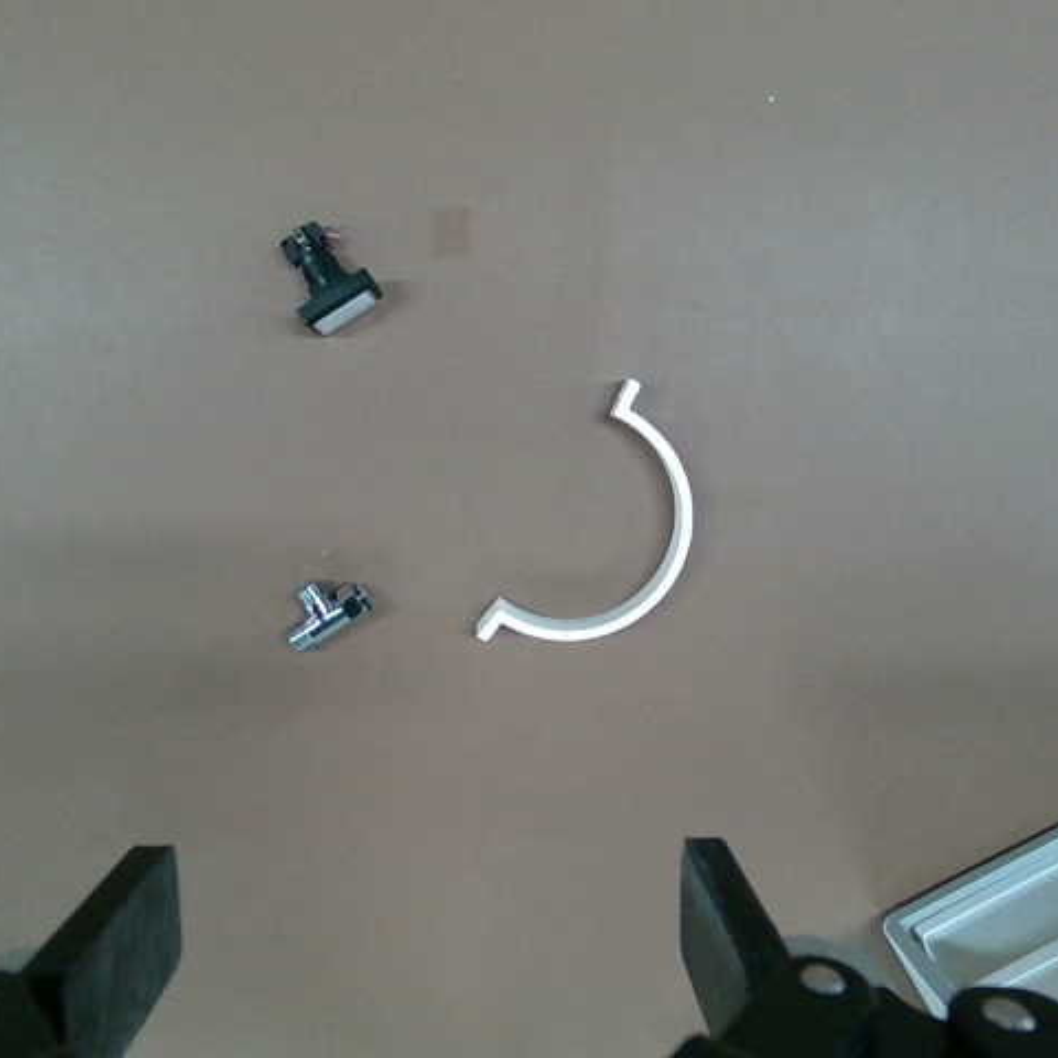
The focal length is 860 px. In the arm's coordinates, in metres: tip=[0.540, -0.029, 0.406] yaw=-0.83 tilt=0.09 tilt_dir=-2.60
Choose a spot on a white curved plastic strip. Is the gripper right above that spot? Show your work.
White curved plastic strip: at (565, 629)
Spot straight below the gripper: (482, 525)
Error right in the image ≈ 0.053 m
Error up in the image ≈ -0.068 m
Image right, in the arm's axes = (cos(yaw), sin(yaw)) = (cos(-0.83), sin(-0.83)) = (0.675, -0.738)
Image up, in the arm's axes = (-sin(yaw), cos(yaw)) = (0.738, 0.675)
Move = error right · image right + error up · image up = 0.053 · (0.675, -0.738) + (-0.068) · (0.738, 0.675) = (-0.014, -0.085) m
Target = tip + move = (0.540, -0.029) + (-0.014, -0.085) = (0.526, -0.114) m
Length of the move = √((-0.014)² + (-0.085)²) = 0.086 m
Lined up (within 0.02 m)? 0.086 ≥ 0.02, so no
